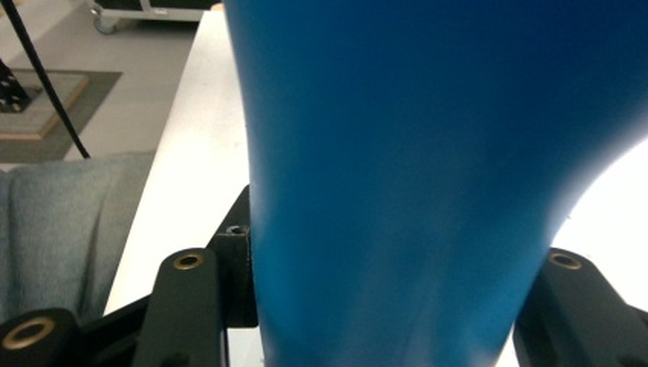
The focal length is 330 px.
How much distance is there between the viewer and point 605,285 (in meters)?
0.066

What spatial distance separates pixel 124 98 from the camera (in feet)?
4.256

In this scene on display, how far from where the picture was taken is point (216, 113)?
0.941ft

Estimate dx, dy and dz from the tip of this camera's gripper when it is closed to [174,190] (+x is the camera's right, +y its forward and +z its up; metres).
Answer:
(-0.110, 0.113, 0.002)

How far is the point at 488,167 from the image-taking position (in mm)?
44

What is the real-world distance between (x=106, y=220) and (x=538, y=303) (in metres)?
0.353

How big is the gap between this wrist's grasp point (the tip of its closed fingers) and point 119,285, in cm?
14.4

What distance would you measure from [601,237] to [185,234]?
0.272m

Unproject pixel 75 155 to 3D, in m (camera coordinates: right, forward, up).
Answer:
(-0.796, 1.059, 0.089)

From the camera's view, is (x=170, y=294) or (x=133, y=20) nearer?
(x=170, y=294)

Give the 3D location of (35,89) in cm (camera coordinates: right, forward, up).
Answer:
(-109.5, 125.6, 35.6)

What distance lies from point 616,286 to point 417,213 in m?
0.228

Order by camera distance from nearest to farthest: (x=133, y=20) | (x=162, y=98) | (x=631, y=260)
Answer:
1. (x=631, y=260)
2. (x=162, y=98)
3. (x=133, y=20)

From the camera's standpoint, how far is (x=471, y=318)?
0.063 metres

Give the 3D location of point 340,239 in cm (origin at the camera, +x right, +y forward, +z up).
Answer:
(0.3, 5.3, -0.9)

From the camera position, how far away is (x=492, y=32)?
35 millimetres

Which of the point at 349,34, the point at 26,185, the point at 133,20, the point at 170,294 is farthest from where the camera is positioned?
the point at 133,20

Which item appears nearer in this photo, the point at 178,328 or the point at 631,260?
the point at 178,328

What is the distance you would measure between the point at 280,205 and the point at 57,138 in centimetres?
137.7

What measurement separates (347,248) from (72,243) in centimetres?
34.1

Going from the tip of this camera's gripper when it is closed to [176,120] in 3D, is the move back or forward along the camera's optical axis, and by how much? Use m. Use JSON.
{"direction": "forward", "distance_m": 0.165}

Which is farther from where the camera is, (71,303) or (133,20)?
(133,20)

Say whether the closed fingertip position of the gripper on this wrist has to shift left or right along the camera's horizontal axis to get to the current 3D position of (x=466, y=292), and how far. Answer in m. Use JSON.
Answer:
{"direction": "right", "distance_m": 0.016}

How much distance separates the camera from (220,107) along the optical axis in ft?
0.961

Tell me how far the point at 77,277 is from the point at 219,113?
0.194 metres

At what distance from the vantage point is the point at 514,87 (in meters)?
0.038

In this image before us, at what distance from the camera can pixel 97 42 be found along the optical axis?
5.235 feet
